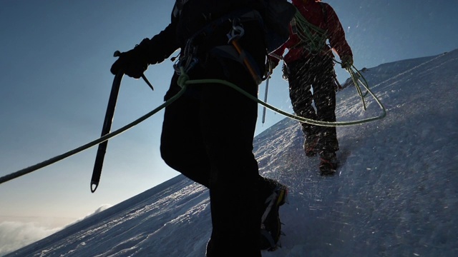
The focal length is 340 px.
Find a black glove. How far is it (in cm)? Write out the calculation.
Position in the image: (131, 63)
Endpoints: (109, 70), (146, 58)
Size in pixels = √((146 − 109)² + (70 − 58)²) = 39 px
Actual size ≈ 18.3 cm
Distance = focal length × actual size / size in pixels = 340 × 18.3 / 39 = 159.5 cm
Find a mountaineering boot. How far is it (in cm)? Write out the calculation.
Position in the image: (273, 218)
Endpoints: (267, 250), (279, 184)
Size in pixels = √((279 − 267)² + (250 − 184)²) = 67 px
Actual size ≈ 26.2 cm
Distance = focal length × actual size / size in pixels = 340 × 26.2 / 67 = 133.0 cm
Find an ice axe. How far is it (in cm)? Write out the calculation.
Position in the image: (108, 126)
Endpoints: (91, 190), (119, 52)
Size in pixels = √((119 − 91)² + (190 − 52)²) = 141 px
Actual size ≈ 61.5 cm
Distance = focal length × actual size / size in pixels = 340 × 61.5 / 141 = 148.3 cm
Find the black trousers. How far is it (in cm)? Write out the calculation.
Position in the image: (319, 96)
Endpoints: (307, 57), (325, 151)
Size in pixels = √((325 − 307)² + (151 − 57)²) = 96 px
Actual size ≈ 70.4 cm
Distance = focal length × actual size / size in pixels = 340 × 70.4 / 96 = 249.3 cm
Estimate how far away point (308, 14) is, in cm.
262.1
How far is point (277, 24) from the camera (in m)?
1.40
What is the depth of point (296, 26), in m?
2.51
